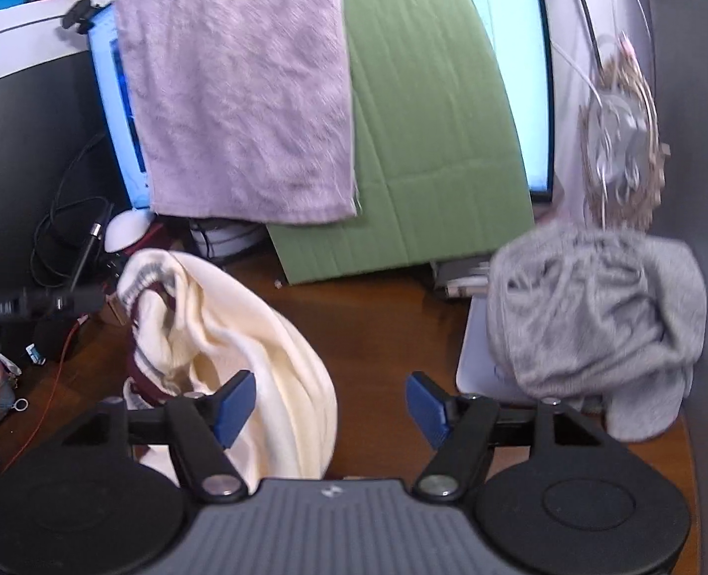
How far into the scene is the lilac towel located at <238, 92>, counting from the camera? 0.34 meters
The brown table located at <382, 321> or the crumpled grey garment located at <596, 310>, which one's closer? the crumpled grey garment
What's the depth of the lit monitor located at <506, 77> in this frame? 0.28 meters
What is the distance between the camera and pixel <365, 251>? 0.40 meters
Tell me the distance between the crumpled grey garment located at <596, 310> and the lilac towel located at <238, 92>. 0.39 meters
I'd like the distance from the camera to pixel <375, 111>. 0.32 meters
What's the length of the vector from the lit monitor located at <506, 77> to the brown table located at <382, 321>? 0.27 meters
